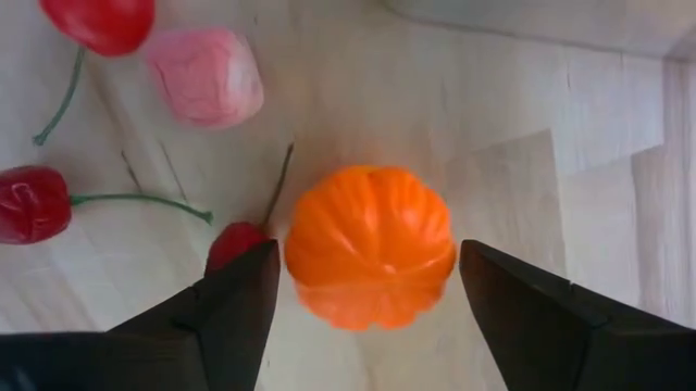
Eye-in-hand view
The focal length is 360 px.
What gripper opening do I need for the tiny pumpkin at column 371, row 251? 49 millimeters
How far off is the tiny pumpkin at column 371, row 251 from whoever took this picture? 94 millimeters
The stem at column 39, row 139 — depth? 106 millimeters
